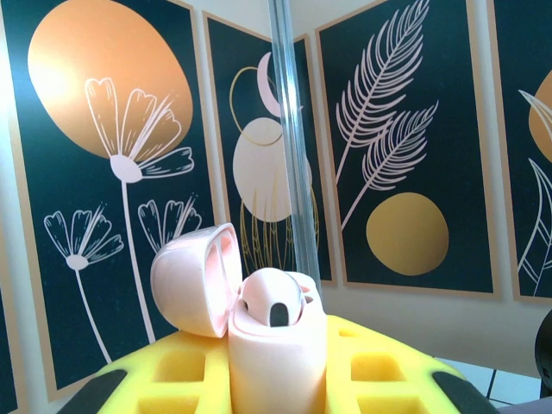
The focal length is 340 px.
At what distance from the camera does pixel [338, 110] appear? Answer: 80.2 centimetres.
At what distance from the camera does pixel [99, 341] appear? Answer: 50.0 centimetres.
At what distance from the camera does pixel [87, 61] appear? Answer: 51.3 centimetres.
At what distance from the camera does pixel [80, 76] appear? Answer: 50.4 centimetres.
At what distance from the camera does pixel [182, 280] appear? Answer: 7.3 centimetres.
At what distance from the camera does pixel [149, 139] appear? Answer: 58.4 centimetres.
